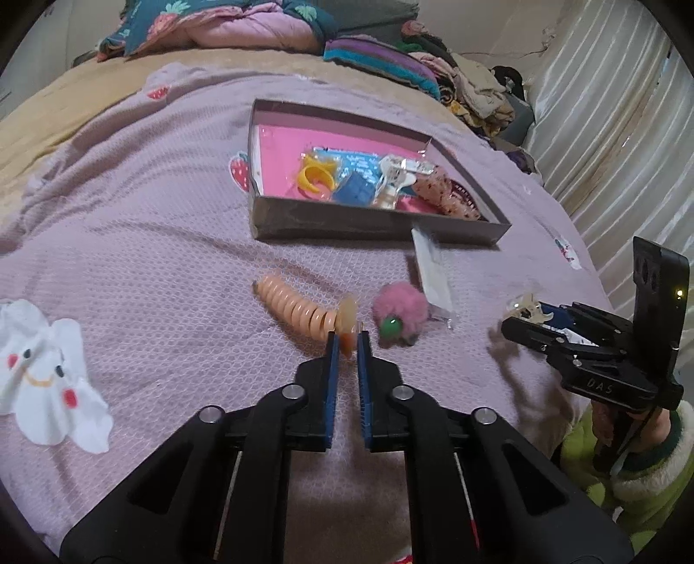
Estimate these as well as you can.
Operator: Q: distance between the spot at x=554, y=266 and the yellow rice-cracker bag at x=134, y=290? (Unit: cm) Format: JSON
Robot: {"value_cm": null}
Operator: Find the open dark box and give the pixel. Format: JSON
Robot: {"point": [369, 224]}
